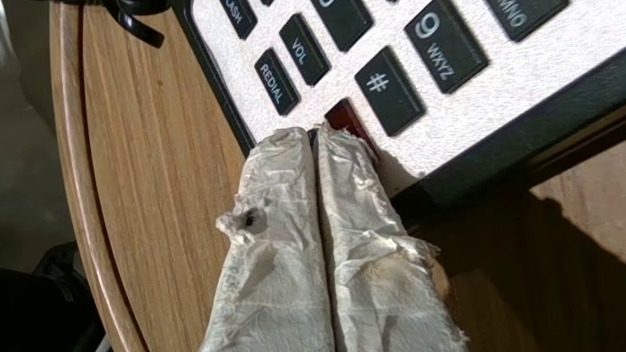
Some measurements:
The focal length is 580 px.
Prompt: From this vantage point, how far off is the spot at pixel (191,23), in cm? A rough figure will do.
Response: 16

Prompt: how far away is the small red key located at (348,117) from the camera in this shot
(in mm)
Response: 120

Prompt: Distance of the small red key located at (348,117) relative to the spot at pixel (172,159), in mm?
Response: 118

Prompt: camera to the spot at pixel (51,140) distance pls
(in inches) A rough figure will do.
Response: 19

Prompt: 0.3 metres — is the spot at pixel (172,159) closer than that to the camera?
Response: yes

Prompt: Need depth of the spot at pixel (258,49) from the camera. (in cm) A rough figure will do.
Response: 14

